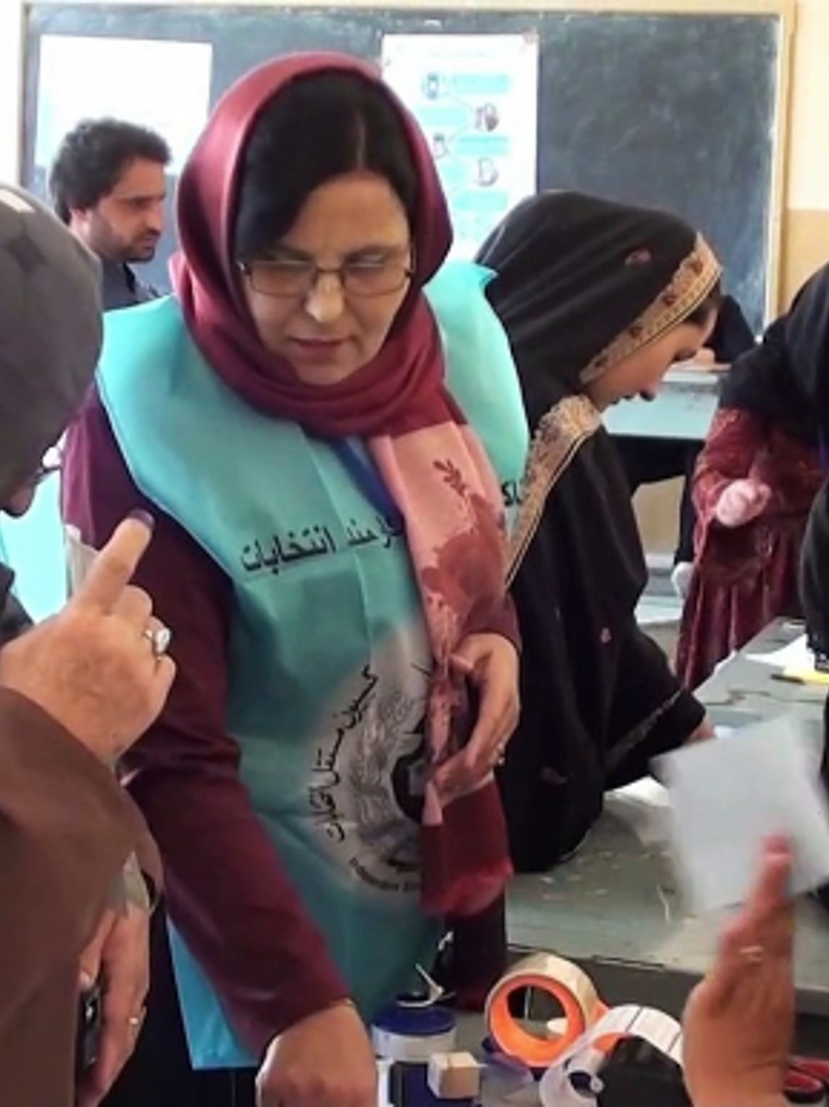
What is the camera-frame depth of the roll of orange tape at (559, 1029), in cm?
149.0
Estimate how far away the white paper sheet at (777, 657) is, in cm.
305.4
